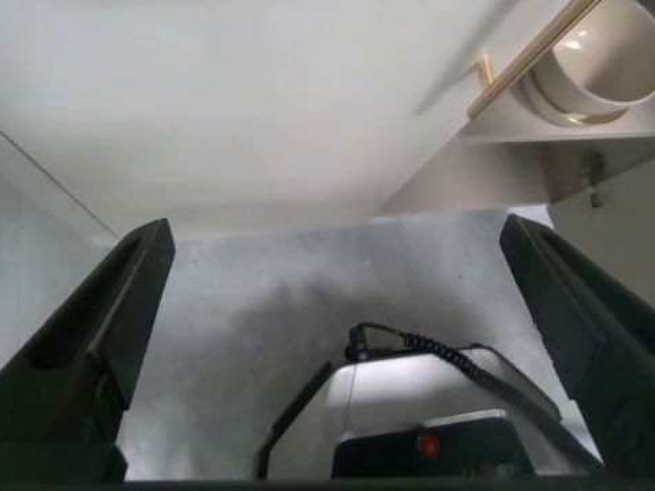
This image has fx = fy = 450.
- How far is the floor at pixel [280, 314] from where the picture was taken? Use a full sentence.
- Along the camera's viewing axis, the floor at pixel [280, 314] is 83.9 cm out.
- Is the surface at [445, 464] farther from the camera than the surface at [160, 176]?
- Yes.
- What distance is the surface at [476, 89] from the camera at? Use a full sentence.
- The estimated depth of the surface at [476, 89] from the camera is 41.2 cm.
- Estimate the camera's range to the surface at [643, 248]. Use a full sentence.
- From the viewpoint of this photo, the surface at [643, 248] is 71.6 cm away.
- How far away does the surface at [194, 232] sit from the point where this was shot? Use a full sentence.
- The photo places the surface at [194, 232] at a depth of 72.0 cm.
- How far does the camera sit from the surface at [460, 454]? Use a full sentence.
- The surface at [460, 454] lies at roughly 61.8 cm from the camera.
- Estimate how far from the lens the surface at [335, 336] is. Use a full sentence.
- The range from the camera to the surface at [335, 336] is 85.5 cm.
